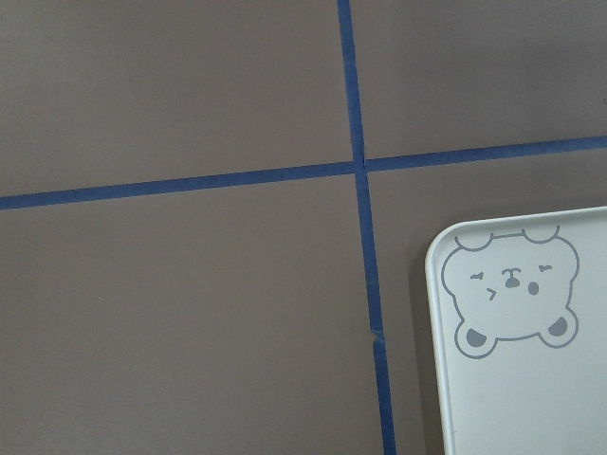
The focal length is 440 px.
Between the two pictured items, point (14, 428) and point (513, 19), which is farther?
point (513, 19)

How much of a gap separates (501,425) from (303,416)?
0.516ft

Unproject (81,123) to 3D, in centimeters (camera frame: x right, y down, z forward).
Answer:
(-18.1, -8.6, 35.7)

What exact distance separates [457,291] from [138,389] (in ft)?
0.86

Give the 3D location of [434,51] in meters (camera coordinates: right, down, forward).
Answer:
(0.113, -0.154, 0.381)

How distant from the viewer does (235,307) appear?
349 millimetres

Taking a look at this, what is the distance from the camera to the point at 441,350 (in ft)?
1.14

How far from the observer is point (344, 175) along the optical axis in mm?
364

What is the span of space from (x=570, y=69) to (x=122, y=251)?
411 mm

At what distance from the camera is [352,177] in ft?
1.20

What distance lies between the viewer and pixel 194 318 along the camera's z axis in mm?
347

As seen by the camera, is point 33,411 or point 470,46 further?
point 470,46

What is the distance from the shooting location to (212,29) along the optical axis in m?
0.37

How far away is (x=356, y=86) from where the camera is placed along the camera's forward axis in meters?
0.37

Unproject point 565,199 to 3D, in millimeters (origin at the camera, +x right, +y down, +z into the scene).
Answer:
(222, -26, 373)

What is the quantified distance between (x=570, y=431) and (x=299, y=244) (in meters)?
0.27

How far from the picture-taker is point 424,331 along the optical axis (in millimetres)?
355

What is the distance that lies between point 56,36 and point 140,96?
0.276 ft

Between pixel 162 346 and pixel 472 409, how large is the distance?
0.818 feet

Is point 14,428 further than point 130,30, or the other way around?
point 130,30

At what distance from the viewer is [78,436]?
1.091ft
